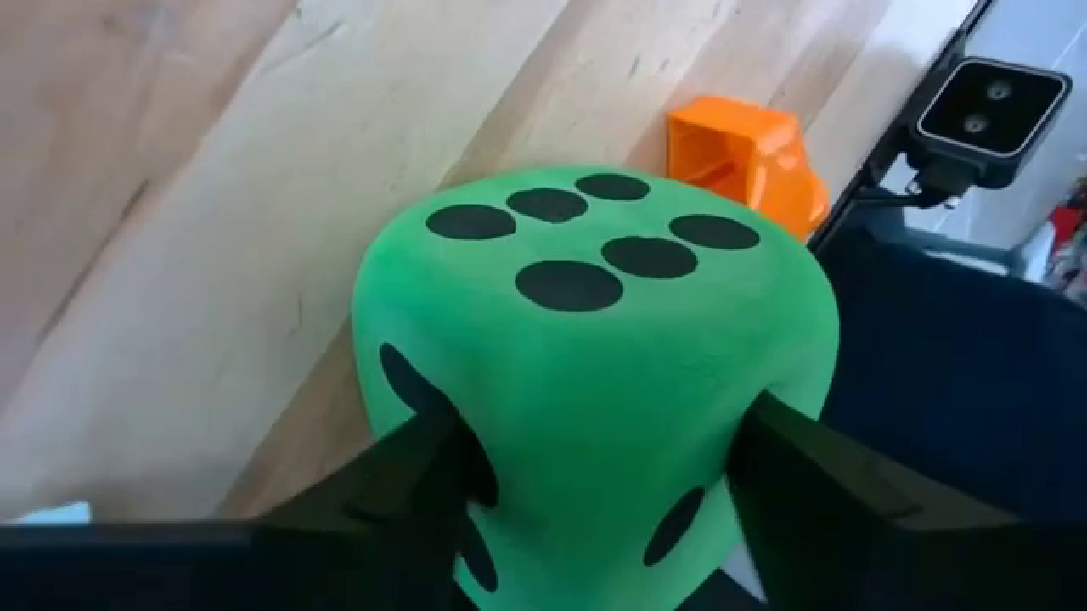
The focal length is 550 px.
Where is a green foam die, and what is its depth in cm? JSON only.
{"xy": [593, 321], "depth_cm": 8.3}
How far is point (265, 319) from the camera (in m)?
0.106
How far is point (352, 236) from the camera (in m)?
0.108
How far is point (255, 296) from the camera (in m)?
0.103
